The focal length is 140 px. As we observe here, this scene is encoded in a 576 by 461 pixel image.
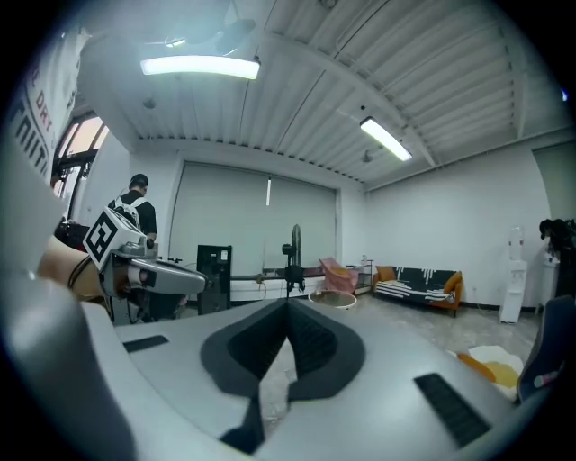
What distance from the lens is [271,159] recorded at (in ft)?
8.00

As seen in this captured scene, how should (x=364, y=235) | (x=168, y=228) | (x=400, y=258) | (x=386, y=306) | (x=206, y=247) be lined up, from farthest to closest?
1. (x=364, y=235)
2. (x=400, y=258)
3. (x=386, y=306)
4. (x=168, y=228)
5. (x=206, y=247)

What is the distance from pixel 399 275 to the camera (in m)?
2.43

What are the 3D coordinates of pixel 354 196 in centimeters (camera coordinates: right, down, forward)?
(167.0, -91.5, 331.9)

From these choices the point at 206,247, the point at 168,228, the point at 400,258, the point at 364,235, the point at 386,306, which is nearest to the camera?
the point at 206,247

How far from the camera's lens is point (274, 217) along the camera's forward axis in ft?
8.74

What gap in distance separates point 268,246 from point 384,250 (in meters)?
2.78

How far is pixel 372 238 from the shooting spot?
330.1 centimetres

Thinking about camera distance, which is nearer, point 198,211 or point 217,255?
point 217,255

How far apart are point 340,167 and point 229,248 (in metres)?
2.84

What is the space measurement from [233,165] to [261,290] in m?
2.35

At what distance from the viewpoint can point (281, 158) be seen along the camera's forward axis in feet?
8.26

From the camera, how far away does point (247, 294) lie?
2146mm

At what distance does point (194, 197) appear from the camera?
2.07 meters

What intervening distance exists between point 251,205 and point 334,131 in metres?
1.93

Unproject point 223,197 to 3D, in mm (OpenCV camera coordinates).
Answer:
(-1232, -618, 2286)

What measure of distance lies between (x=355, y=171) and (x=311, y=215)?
154.3 cm

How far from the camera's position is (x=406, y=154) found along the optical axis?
1530mm

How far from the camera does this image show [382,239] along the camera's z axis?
3009mm

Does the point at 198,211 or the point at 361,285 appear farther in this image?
the point at 361,285

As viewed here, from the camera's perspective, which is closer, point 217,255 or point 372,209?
point 217,255

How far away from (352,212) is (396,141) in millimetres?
2037

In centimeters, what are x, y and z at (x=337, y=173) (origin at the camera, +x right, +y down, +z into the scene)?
(114.0, -143.5, 309.1)
